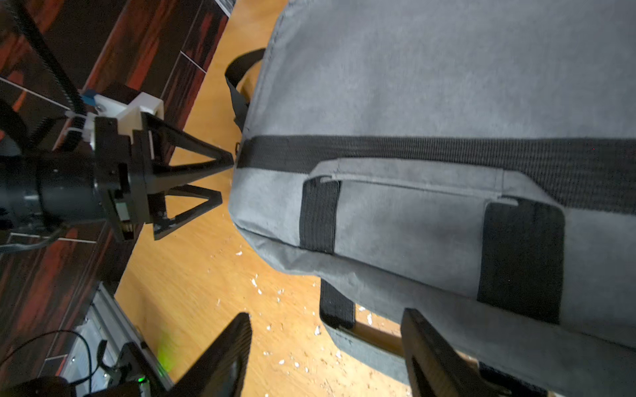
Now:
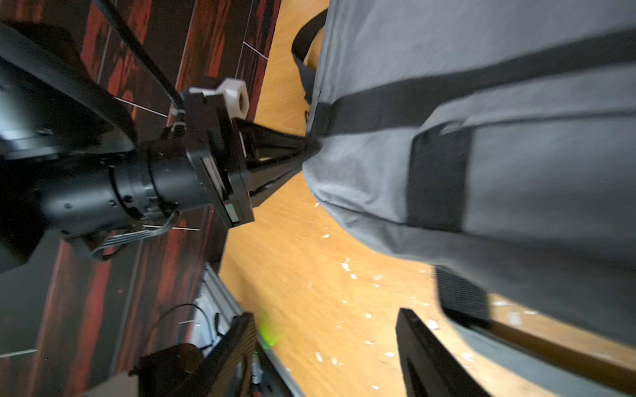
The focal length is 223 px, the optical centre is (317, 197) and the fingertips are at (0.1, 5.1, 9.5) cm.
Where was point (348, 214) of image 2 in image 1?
[259, 239]
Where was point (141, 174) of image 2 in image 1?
[22, 180]
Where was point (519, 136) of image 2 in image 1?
[363, 191]
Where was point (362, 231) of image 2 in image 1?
[267, 252]
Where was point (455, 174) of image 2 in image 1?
[330, 212]
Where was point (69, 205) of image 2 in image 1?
out of view
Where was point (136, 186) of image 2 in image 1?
[14, 192]
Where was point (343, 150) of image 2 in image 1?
[256, 181]
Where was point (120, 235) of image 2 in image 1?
out of view
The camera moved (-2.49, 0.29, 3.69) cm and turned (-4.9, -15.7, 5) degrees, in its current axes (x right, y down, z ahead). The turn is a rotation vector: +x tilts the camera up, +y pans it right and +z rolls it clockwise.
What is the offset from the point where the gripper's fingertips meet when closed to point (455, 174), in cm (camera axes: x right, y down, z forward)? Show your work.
Match in image 1: (330, 212)
Lens distortion: small
Corrected for the turn = (330, 212) rotated by (4.9, 15.7, -5) degrees = (394, 189)
Shift in x = 394 - 455 = -61 px
Pixels from centre = 394 - 317 = 77 px
Depth = (focal length * move right - pixels from centre * move ahead) / shift = (223 * (-2.49) - 77 * 3.69) / (-61) = (-555.27 - 284.13) / (-61) = -839.4 / (-61) = 13.8 cm
Right of the camera = (x - centre x) * depth / focal length = (455 - 317) * 13.8 / 223 = 8.5 cm
Down from the camera = (y - centre y) * depth / focal length = (174 - 197) * 13.8 / 223 = -1.4 cm
Offset = (right, down, depth) - fingertips = (8.5, -1.4, 13.8) - (0.1, 5.1, 9.5) = (8.4, -6.5, 4.3) cm
If I closed now, would that point be between the fingertips? no
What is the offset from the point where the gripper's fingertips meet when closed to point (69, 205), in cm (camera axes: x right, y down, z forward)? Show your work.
Match in image 1: out of view, so can't triangulate
Depth ~ 14.5 cm
Right of the camera = (x - centre x) * depth / focal length = (69 - 317) * 14.5 / 223 = -16.1 cm
Down from the camera = (y - centre y) * depth / focal length = (205 - 197) * 14.5 / 223 = 0.5 cm
Offset = (right, down, depth) - fingertips = (-16.1, 0.5, 14.5) - (0.1, 5.1, 9.5) = (-16.2, -4.6, 5.0) cm
If I closed now, would that point be between the fingertips? no
